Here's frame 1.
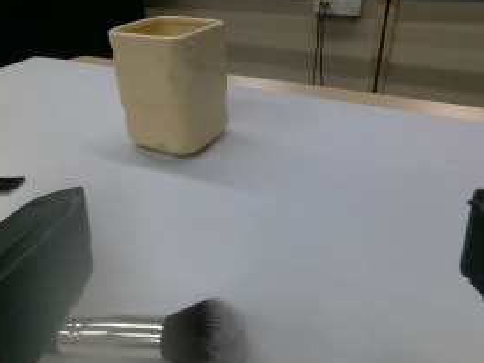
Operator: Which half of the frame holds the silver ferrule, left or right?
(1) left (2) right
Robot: 1
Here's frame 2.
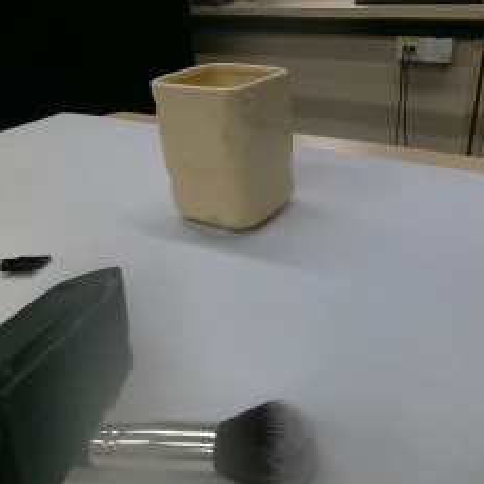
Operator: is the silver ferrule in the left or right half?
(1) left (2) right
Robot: 1
